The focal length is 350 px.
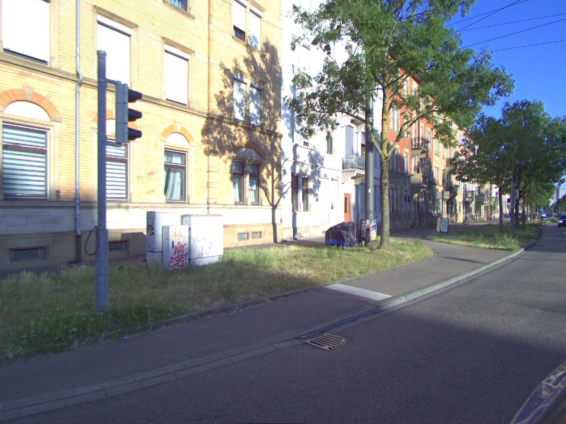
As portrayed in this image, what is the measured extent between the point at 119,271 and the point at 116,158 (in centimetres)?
436

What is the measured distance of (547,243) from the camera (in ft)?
63.1

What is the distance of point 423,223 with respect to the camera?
37.3 m

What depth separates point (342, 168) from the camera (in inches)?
906

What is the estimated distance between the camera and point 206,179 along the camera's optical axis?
45.1 feet

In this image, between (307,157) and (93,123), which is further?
(307,157)

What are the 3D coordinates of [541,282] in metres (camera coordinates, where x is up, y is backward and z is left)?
(-1.52, -8.08, -5.77)

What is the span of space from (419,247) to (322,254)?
455cm

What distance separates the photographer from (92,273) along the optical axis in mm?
7370

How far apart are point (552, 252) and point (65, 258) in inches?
686

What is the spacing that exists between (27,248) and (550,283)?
41.3ft

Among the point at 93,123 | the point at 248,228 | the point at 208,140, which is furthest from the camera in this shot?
the point at 248,228

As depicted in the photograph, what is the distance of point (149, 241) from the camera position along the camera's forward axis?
870 cm

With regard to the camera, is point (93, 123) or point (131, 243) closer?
point (93, 123)

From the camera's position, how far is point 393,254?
11.2 m

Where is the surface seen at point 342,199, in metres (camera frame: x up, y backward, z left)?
(0.81, -23.19, -3.89)

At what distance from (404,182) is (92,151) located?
28.8 meters

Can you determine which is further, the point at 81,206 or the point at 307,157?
the point at 307,157

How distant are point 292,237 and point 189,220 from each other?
32.5 ft

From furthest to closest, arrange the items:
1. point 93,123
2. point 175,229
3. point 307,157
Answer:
1. point 307,157
2. point 93,123
3. point 175,229

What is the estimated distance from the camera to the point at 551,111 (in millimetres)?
31521

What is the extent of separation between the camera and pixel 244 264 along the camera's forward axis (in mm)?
9250

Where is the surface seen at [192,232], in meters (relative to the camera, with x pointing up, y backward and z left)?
(-0.52, -9.05, 2.36)
